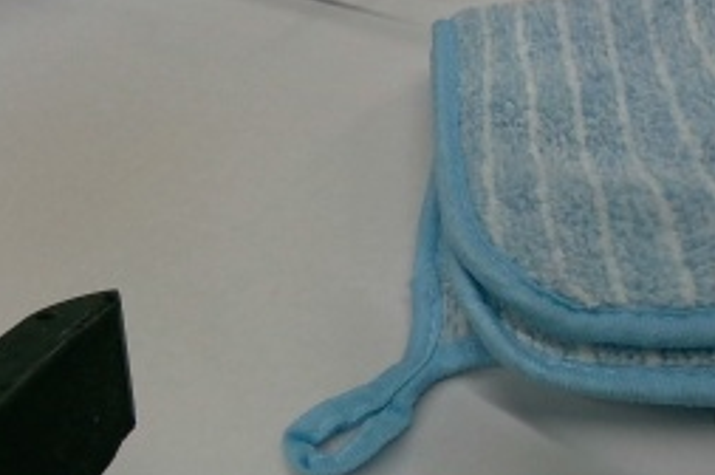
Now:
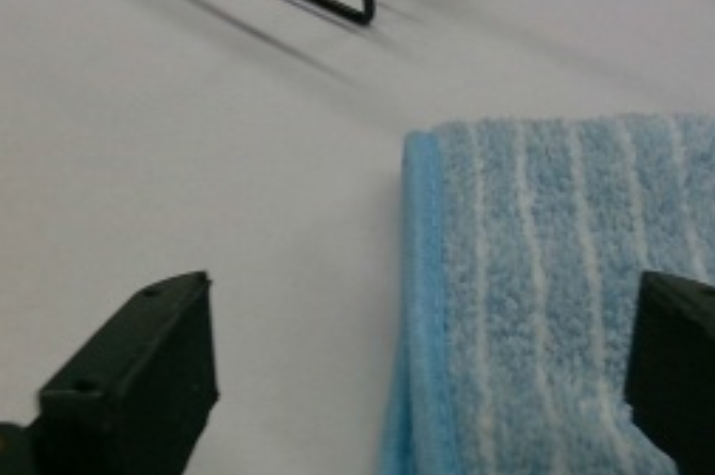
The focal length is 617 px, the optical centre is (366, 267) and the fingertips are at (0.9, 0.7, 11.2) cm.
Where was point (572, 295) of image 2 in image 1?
[557, 96]
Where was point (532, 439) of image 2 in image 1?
[523, 174]
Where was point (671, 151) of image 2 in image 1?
[640, 1]
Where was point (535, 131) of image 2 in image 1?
[530, 4]
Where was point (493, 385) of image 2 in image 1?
[495, 151]
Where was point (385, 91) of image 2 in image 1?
[424, 20]
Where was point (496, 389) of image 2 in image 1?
[497, 153]
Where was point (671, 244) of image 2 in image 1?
[638, 60]
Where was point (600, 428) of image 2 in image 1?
[578, 172]
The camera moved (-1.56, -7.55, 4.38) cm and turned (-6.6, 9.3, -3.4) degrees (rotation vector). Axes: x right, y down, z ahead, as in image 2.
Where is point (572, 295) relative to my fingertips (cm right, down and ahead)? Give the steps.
In image 1: (557, 96)
Lens distortion: small
With the camera's turn undone = (557, 96) rotated by (6.6, -9.3, 3.4) degrees = (468, 34)
Parallax in y = 34 - 295 = -261 px
Pixels from centre = 34 - 267 = -233 px
Depth = (focal length * move down - pixels from centre * move ahead) / parallax = (617 * (-7.55) - (-233) * 4.38) / (-261) = (-4658.35 - (-1020.54)) / (-261) = -3637.81 / (-261) = 13.9 cm
Right of the camera = (x - centre x) * depth / focal length = (572 - 366) * 13.9 / 617 = 4.6 cm
Down from the camera = (y - centre y) * depth / focal length = (295 - 267) * 13.9 / 617 = 0.6 cm
Offset = (right, down, depth) - fingertips = (4.6, 0.6, 13.9) - (0.9, 0.7, 11.2) = (3.7, -0.1, 2.7) cm
Would closing now pinch that exact spot? no
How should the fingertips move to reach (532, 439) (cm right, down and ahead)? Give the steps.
In image 1: (523, 174)
Lens distortion: small
With the camera's turn undone = (523, 174) rotated by (6.6, -9.3, 3.4) degrees = (429, 110)
Parallax in y = 110 - 439 = -329 px
Pixels from centre = 110 - 267 = -157 px
Depth = (focal length * move down - pixels from centre * move ahead) / parallax = (617 * (-7.55) - (-157) * 4.38) / (-329) = (-4658.35 - (-687.66)) / (-329) = -3970.69 / (-329) = 12.1 cm
Right of the camera = (x - centre x) * depth / focal length = (532 - 366) * 12.1 / 617 = 3.3 cm
Down from the camera = (y - centre y) * depth / focal length = (439 - 267) * 12.1 / 617 = 3.4 cm
Offset = (right, down, depth) - fingertips = (3.3, 3.4, 12.1) - (0.9, 0.7, 11.2) = (2.4, 2.7, 0.9) cm
Would closing now pinch that exact spot? no
